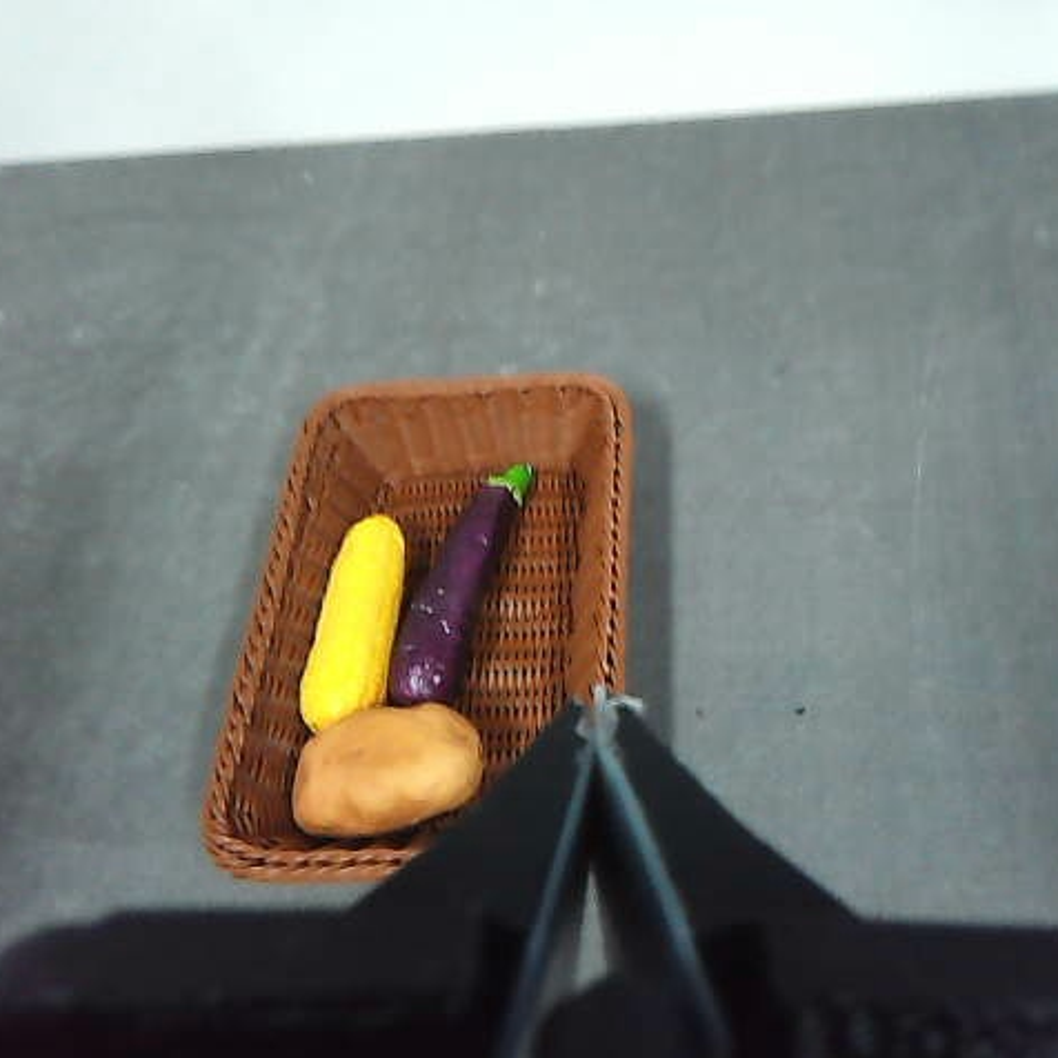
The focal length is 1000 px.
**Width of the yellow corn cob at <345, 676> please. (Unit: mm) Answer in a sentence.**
The yellow corn cob at <345, 676> is approximately 40 mm in width.

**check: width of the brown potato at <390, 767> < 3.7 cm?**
nope

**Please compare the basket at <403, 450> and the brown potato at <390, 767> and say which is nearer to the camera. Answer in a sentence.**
Depth-wise, of the basket at <403, 450> and the brown potato at <390, 767>, the nearer is the brown potato.

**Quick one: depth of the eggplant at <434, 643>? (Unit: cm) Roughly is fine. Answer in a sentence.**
The eggplant at <434, 643> sits 51 cm from the camera.

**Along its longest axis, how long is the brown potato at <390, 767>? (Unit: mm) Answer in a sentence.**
Taking its longest dimension, the brown potato at <390, 767> measures about 88 mm.

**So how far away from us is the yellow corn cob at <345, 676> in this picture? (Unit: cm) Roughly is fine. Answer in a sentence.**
In camera coordinates, the yellow corn cob at <345, 676> has a depth of 50 cm.

